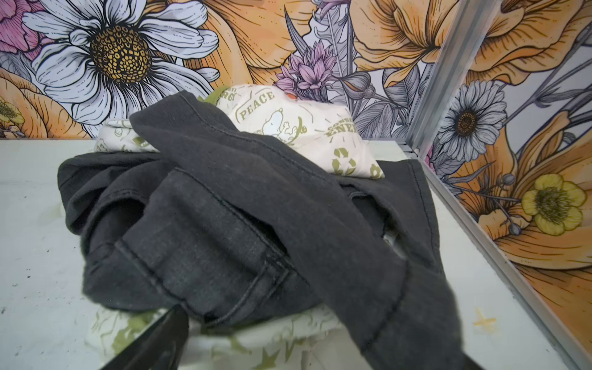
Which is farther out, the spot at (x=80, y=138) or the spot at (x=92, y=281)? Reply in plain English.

Looks like the spot at (x=80, y=138).

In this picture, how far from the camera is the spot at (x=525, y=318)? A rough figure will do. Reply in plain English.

Its depth is about 19cm.

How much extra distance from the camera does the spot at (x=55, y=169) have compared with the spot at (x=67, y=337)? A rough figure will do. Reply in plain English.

The spot at (x=55, y=169) sits 17cm further back.

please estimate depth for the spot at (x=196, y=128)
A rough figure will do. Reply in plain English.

21cm.

